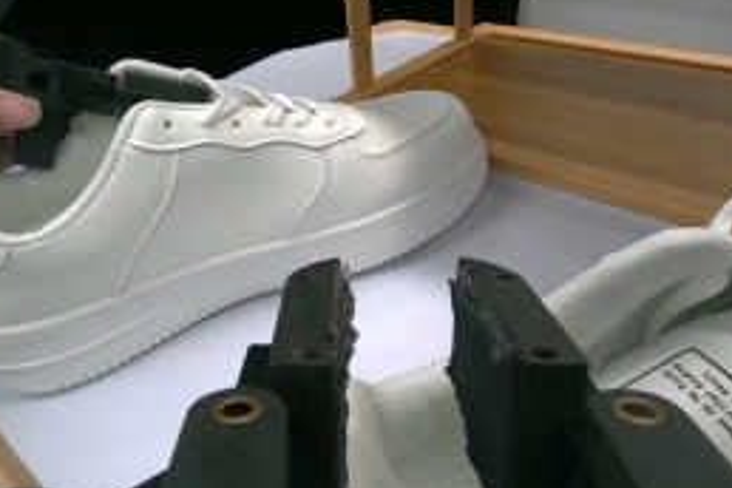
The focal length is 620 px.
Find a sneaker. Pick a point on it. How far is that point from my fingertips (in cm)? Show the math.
Where the fingertips would meet: pixel (396, 310), depth ~ 11.2 cm
Sneaker: pixel (200, 197), depth ~ 27.1 cm
Ahead = object depth - fingertip depth = 27.1 - 11.2 = 15.9 cm
Right of the fingertips ~ -7.4 cm
Down from the fingertips ~ -4.1 cm
Straight-line distance = sqrt(ahead**2 + right**2 + down**2) = sqrt(15.9**2 + (-7.4)**2 + (-4.1)**2) = 18.0 cm
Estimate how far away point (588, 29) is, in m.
1.818
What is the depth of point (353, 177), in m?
0.297
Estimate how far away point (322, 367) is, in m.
0.077
